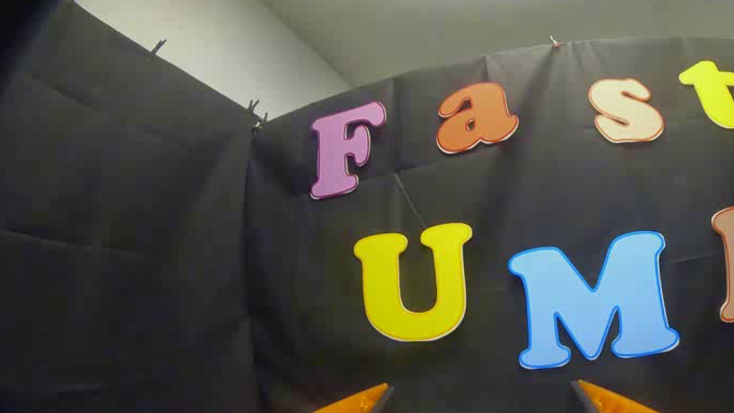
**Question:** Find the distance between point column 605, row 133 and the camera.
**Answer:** Approximately 584 mm

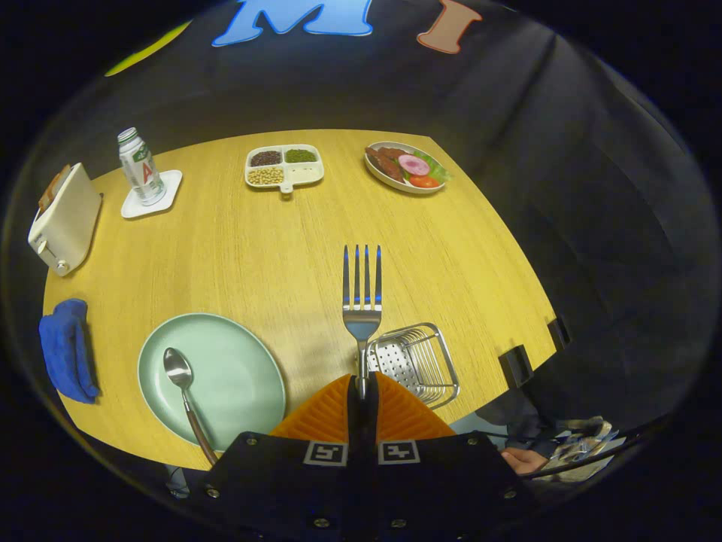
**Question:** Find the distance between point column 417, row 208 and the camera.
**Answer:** Approximately 501 mm

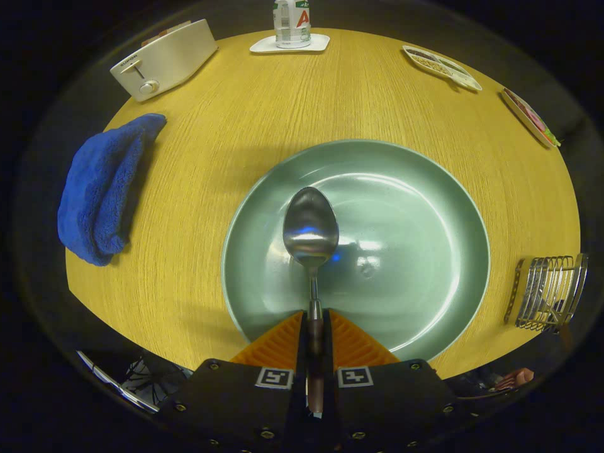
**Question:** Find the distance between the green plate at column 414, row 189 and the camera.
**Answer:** Approximately 141 mm

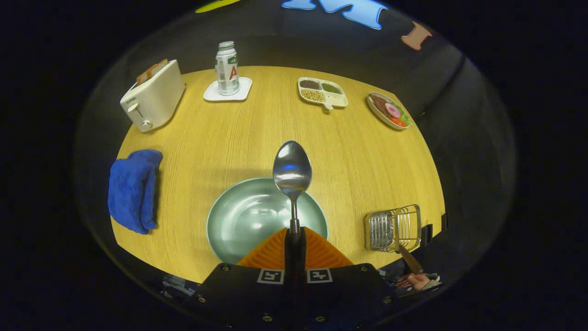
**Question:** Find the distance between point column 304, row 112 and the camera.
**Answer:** Approximately 369 mm

